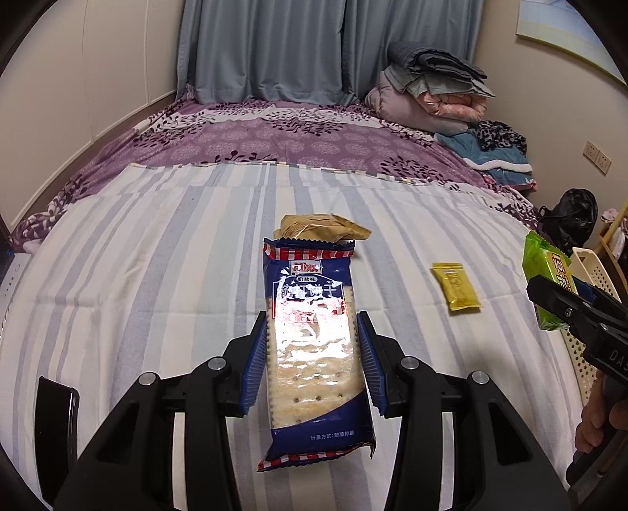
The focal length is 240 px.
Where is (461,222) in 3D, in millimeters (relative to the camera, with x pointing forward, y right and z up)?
(401, 291, 69)

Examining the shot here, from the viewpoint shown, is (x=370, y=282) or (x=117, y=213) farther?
(x=117, y=213)

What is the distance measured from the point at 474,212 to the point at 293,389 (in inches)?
21.82

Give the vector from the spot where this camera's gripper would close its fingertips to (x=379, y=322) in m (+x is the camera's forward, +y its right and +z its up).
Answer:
(0.098, 0.068, -0.029)

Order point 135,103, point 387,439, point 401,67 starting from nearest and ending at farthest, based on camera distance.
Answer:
point 387,439 < point 135,103 < point 401,67

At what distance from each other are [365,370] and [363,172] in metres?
0.616

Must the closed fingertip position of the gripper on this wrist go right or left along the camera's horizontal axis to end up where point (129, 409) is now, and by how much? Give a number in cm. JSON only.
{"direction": "left", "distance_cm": 5.5}

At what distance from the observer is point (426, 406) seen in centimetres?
5.4

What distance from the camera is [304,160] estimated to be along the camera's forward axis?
645 mm

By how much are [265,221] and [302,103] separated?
3.726ft

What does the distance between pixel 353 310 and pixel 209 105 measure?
1375mm

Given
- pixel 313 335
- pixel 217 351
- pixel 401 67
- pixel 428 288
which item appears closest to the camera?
pixel 313 335

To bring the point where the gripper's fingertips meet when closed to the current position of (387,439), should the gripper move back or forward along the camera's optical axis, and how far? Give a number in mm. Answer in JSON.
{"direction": "forward", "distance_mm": 19}

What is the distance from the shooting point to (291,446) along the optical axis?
0.075 m

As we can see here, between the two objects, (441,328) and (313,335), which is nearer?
(313,335)

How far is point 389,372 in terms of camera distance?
0.072 meters

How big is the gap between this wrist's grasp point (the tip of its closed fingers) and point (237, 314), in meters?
0.115

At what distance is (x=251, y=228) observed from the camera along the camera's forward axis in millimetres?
315

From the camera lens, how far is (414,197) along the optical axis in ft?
1.475

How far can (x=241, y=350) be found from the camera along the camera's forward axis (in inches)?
3.37

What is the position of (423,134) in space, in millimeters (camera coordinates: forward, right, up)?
(1076, 600, 660)

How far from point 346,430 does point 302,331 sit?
49mm

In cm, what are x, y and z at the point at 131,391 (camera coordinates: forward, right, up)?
(5.3, -5.8, -4.3)

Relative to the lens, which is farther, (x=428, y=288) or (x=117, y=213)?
(x=117, y=213)

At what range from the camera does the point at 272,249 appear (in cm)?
13.0

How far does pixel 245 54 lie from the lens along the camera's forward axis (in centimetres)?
91.5

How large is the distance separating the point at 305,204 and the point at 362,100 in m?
1.311
